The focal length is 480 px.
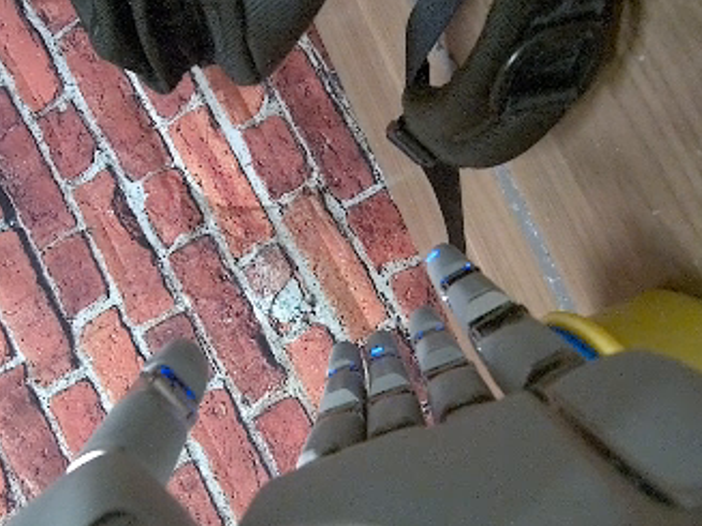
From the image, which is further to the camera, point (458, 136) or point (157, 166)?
point (157, 166)

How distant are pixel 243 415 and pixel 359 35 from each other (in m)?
0.387

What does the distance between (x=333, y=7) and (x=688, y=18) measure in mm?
409

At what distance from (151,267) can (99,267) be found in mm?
65

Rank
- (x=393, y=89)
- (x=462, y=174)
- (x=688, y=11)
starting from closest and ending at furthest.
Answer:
(x=688, y=11)
(x=462, y=174)
(x=393, y=89)

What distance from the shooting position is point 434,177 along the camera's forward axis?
1.231 feet

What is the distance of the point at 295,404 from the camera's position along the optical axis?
0.541m

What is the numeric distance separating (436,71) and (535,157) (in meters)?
0.094

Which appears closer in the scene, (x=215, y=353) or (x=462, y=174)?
(x=462, y=174)

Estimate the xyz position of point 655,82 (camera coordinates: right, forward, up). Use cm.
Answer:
(10.1, 17.2, 5.4)

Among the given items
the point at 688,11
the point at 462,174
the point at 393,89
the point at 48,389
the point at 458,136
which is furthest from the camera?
the point at 48,389

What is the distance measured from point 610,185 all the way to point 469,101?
0.074m

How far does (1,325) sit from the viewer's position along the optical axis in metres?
0.552

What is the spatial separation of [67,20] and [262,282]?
38.3 centimetres

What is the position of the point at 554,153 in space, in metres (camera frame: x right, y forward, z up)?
(0.097, 0.242, 0.047)

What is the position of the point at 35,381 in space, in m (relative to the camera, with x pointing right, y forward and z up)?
(-0.379, 0.540, -0.130)

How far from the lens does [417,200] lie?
487 mm

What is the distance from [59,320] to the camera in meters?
0.553

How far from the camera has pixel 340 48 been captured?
1.774ft

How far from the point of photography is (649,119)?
0.181 m

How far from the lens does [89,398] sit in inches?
21.18

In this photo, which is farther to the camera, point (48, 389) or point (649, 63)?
point (48, 389)

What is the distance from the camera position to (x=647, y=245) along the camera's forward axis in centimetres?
20.5
